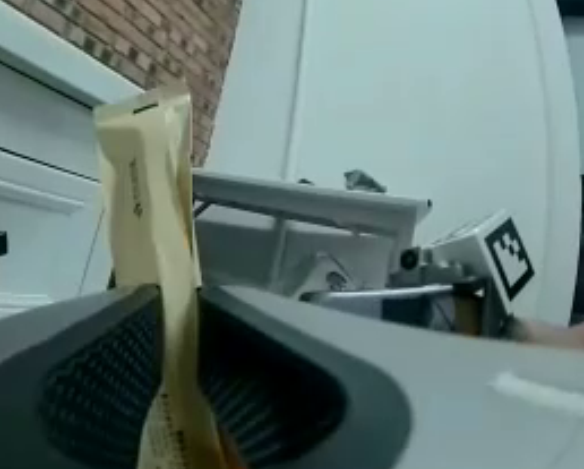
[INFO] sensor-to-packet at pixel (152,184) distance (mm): 112
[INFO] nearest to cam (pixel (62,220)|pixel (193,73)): pixel (62,220)
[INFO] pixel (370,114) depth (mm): 1250
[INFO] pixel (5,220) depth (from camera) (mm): 312
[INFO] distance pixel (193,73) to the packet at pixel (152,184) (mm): 1309
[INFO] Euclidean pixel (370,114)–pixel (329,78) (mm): 219
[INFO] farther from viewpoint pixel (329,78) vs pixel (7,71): pixel (329,78)
